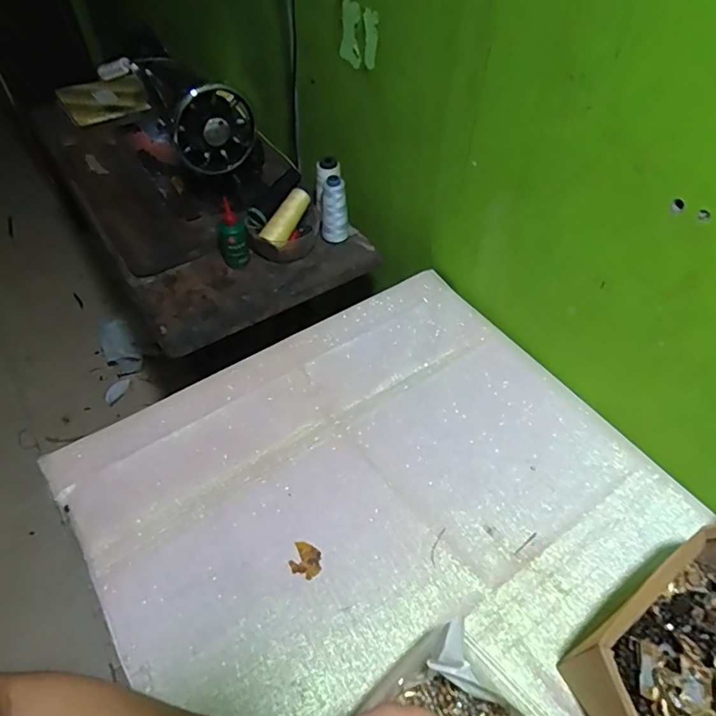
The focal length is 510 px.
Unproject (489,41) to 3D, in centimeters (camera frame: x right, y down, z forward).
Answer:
(14.3, -34.4, 55.7)

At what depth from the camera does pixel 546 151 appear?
56.0cm

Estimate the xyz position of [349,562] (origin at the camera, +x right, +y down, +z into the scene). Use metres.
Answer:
(-0.009, 0.222, 0.558)

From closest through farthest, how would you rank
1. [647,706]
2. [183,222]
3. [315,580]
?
[647,706] < [315,580] < [183,222]

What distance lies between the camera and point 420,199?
79.0 cm

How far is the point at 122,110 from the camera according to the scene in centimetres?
111.9

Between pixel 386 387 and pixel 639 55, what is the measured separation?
17.44 inches

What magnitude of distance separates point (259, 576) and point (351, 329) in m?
0.350

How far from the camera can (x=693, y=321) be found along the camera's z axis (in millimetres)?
508

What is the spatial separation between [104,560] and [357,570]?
273 mm

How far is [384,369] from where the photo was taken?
71.0 centimetres

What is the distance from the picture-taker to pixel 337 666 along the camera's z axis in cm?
49.4

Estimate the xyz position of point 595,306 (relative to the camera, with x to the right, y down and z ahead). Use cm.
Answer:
(27.9, -6.0, 60.3)

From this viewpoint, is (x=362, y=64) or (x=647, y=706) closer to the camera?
(x=647, y=706)

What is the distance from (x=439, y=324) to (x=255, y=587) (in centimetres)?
42.3

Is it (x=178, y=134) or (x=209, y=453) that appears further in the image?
(x=178, y=134)

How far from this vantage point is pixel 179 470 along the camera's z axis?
2.064ft

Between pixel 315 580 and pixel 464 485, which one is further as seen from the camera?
pixel 464 485

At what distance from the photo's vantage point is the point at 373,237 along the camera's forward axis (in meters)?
0.898

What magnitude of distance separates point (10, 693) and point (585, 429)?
0.612 meters

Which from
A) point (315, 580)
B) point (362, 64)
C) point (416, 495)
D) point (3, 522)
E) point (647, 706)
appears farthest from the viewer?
point (3, 522)

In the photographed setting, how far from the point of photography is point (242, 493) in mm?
608

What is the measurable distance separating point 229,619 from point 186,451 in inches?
8.31
